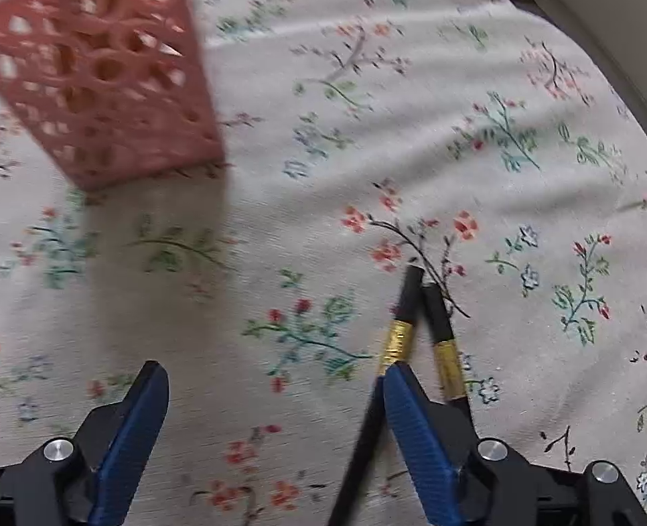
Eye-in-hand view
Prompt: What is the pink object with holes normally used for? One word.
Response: Storage

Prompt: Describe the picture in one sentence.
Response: A gripper with blue pads is over a white floral cloth, with two thin black sticks with gold bands near its right finger and a pink perforated container at the upper left.

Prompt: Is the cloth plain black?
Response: No, it's white with flowers.

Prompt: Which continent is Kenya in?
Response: Africa

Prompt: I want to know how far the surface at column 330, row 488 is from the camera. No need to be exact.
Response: I'd say 12 centimeters.

